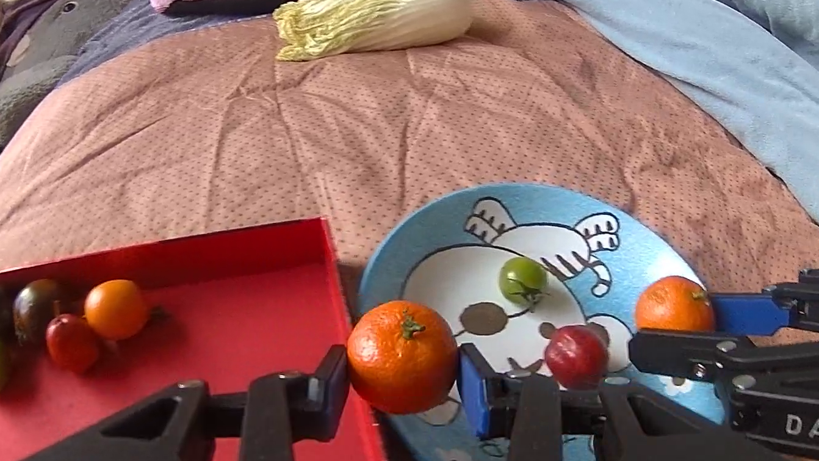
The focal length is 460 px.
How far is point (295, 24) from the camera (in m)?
0.424
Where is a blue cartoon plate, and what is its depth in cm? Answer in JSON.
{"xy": [625, 229], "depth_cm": 26.4}
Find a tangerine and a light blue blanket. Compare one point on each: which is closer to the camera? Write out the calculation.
Tangerine: pixel (401, 355), depth: about 13.5 cm
Light blue blanket: pixel (716, 3), depth: about 36.9 cm
Compare the depths: 13.5 < 36.9
Answer: tangerine
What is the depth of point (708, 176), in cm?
33.9
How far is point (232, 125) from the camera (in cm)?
35.0
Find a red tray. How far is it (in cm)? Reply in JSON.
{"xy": [247, 309], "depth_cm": 23.3}
